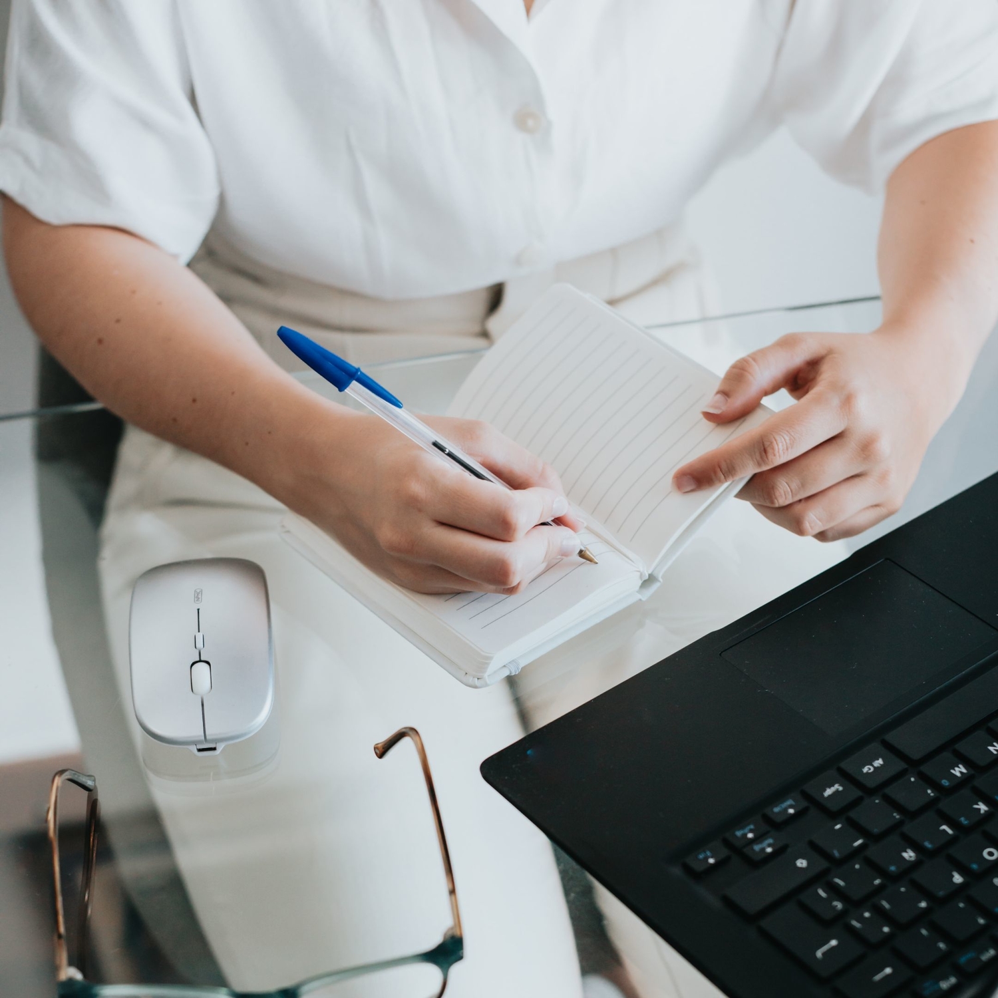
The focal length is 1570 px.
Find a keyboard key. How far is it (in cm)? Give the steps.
Location: (776, 880)
Edge pixels: (732, 903), (820, 856)
Span in the image = √((820 - 732)² + (903 - 856)²) = 100 px
Physical span ≈ 3.4 cm
Depth = focal length × physical span / span in the image = 1570 × 3.4 / 100 = 53.4 cm
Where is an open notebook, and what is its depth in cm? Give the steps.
Location: (601, 472)
Edge pixels: (433, 656), (665, 348)
Span in the image = √((665 - 433)² + (656 - 348)²) = 386 px
Physical span ≈ 17.1 cm
Depth = focal length × physical span / span in the image = 1570 × 17.1 / 386 = 69.6 cm
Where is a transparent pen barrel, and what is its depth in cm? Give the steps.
Location: (416, 429)
Edge pixels: (348, 387), (510, 487)
Span in the image = √((510 - 348)² + (487 - 387)²) = 190 px
Physical span ≈ 7.8 cm
Depth = focal length × physical span / span in the image = 1570 × 7.8 / 190 = 64.5 cm
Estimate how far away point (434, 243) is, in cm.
85.4
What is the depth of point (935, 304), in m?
0.77
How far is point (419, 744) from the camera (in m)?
0.62
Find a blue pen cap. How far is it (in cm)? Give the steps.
Location: (331, 364)
Edge pixels: (277, 332), (401, 407)
Span in the image = √((401 - 277)² + (407 - 332)²) = 145 px
Physical span ≈ 5.9 cm
Depth = focal length × physical span / span in the image = 1570 × 5.9 / 145 = 63.9 cm
